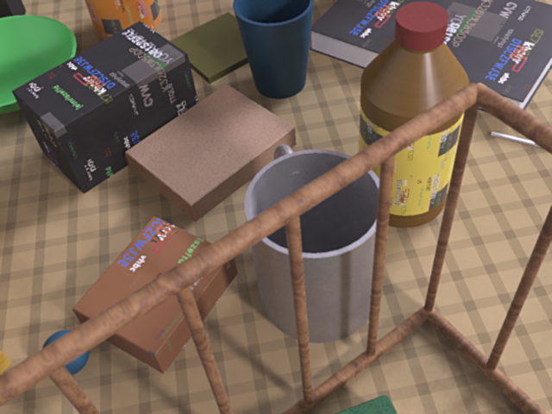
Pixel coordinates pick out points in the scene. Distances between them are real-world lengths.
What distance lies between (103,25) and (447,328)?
0.43m

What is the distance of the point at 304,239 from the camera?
0.45m

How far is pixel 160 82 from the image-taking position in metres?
0.50

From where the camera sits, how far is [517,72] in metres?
0.53

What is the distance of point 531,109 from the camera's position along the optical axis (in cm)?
53.4

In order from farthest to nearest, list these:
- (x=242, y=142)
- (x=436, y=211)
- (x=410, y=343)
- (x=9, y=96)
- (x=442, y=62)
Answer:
(x=9, y=96), (x=242, y=142), (x=436, y=211), (x=410, y=343), (x=442, y=62)

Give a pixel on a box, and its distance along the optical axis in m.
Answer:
[210, 150], 0.503 m

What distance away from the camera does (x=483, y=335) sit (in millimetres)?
408

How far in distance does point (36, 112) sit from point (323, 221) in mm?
228

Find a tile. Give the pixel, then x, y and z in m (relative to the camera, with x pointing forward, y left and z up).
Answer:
[214,47], at (0.611, 0.059, 0.153)

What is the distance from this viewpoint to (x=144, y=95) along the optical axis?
0.50m

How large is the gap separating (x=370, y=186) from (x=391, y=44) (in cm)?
8.9

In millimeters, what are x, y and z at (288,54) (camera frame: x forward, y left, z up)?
(525, -10, 126)

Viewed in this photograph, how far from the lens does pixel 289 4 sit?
54.8 cm

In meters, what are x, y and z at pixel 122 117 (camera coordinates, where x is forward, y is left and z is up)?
(0.495, 0.120, 0.070)

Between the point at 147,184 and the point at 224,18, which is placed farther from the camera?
the point at 224,18

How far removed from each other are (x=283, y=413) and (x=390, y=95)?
0.660ft

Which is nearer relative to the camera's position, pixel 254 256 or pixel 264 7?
pixel 254 256

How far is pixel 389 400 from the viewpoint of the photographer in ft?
1.16
